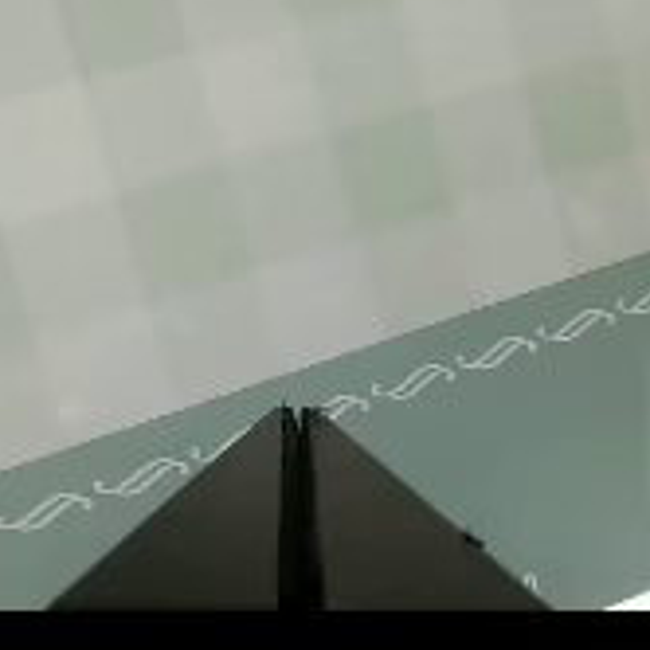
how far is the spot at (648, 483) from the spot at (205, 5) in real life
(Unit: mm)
~252mm

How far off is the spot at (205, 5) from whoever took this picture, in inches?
The camera is 12.6in from the spot at (205, 5).

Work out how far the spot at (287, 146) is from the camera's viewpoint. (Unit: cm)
Maybe 33.3cm.

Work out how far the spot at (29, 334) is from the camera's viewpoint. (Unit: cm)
Its depth is about 31.6cm.

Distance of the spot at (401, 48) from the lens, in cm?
34.0cm.

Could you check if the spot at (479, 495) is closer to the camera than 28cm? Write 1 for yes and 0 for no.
0

